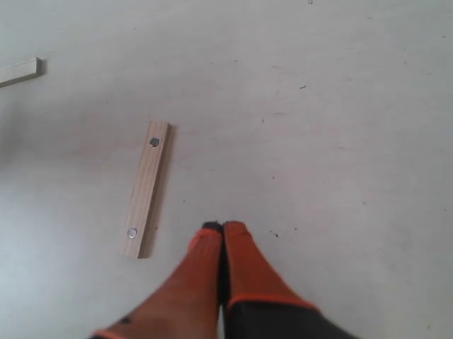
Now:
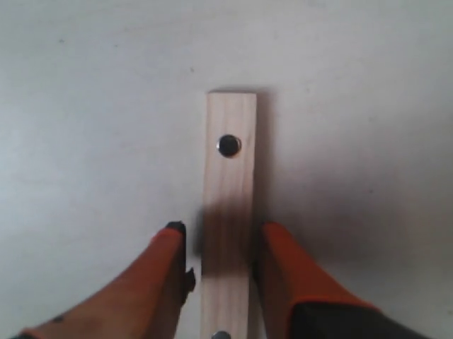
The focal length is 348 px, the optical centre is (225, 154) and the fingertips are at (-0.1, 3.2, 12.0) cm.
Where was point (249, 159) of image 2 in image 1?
[160, 150]
